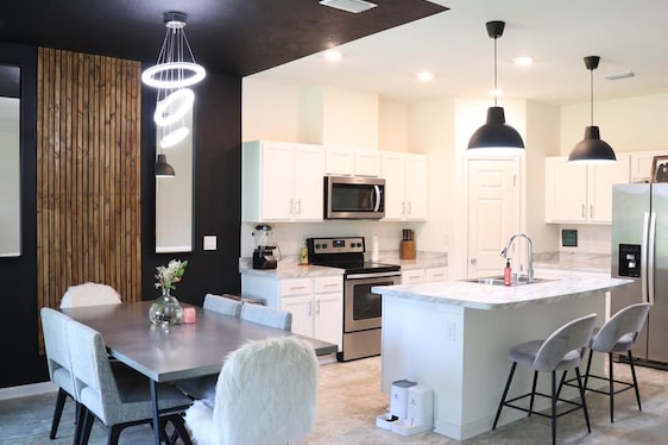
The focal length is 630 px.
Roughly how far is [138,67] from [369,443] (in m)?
3.43

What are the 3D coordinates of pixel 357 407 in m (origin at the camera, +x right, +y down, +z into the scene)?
(0.16, 1.29, 4.41)

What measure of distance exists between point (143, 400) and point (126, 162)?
255 centimetres

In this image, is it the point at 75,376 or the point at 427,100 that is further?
the point at 427,100

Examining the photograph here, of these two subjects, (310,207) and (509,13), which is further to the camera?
(310,207)

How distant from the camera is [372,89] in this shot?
6.32 m

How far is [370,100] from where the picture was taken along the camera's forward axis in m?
6.49

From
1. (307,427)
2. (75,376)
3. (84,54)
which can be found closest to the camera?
(307,427)

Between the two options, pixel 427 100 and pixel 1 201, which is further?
pixel 427 100

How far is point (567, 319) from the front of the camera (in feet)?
15.2

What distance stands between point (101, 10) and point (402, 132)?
155 inches

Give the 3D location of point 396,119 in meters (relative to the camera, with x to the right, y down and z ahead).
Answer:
(0.70, -1.15, 7.04)

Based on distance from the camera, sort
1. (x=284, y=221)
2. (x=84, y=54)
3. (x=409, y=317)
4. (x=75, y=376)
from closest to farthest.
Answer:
(x=75, y=376) → (x=409, y=317) → (x=84, y=54) → (x=284, y=221)

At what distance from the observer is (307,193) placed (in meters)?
5.89

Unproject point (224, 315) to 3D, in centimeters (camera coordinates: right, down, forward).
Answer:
(-68, 58, 393)

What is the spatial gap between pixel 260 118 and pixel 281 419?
385 centimetres

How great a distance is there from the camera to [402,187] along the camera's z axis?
6.64m

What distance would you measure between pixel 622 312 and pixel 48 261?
4.06 metres

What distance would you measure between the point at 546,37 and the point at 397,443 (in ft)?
9.42

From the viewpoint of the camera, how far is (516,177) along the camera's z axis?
21.9 ft

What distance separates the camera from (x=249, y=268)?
578 centimetres

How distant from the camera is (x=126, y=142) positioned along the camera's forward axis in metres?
5.11

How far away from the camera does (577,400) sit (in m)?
4.61
